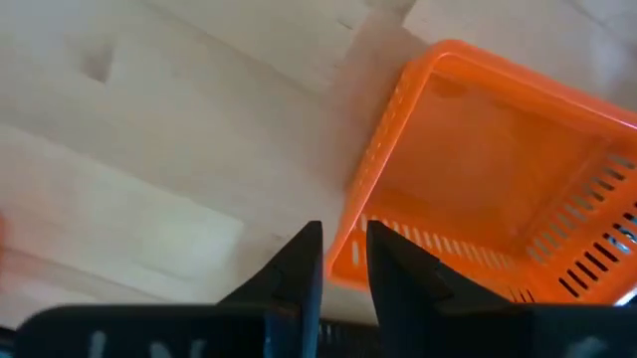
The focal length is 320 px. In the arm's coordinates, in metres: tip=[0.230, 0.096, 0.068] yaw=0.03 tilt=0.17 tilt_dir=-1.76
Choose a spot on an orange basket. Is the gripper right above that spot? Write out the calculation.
Orange basket: pixel (496, 177)
Going straight down, the gripper lands at: (341, 146)
Offset right in the image ≈ 0.087 m
Offset up in the image ≈ -0.018 m
Image right, in the arm's axes = (cos(yaw), sin(yaw)) = (cos(0.03), sin(0.03)) = (1.000, 0.030)
Image up, in the arm's axes = (-sin(yaw), cos(yaw)) = (-0.030, 1.000)
Move = offset right · image right + offset up · image up = 0.087 · (1.000, 0.030) + (-0.018) · (-0.030, 1.000) = (0.088, -0.015) m
Target = tip + move = (0.230, 0.096) + (0.088, -0.015) = (0.318, 0.081) m
Length of the move = √(0.088² + (-0.015)²) = 0.089 m
Lined up (within 0.02 m)? 0.089 ≥ 0.02, so no
